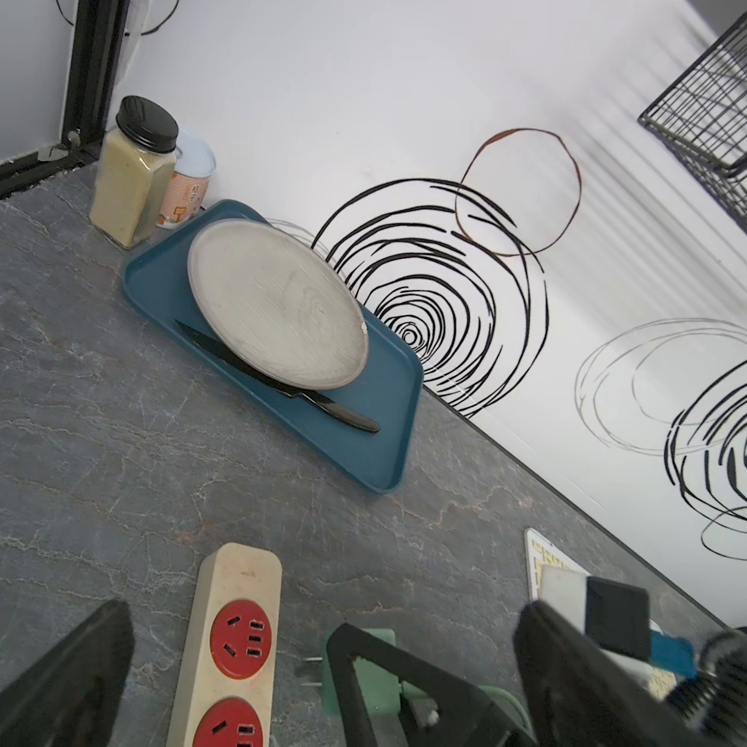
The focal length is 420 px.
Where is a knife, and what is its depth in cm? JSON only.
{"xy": [203, 340], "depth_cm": 36.0}
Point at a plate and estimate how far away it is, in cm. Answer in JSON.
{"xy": [278, 307], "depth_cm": 43.1}
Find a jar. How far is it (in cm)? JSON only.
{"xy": [137, 159], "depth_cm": 31.6}
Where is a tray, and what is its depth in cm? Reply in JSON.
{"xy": [382, 395], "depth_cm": 46.5}
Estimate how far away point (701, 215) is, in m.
0.393
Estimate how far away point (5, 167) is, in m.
0.398
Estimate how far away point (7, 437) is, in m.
0.248
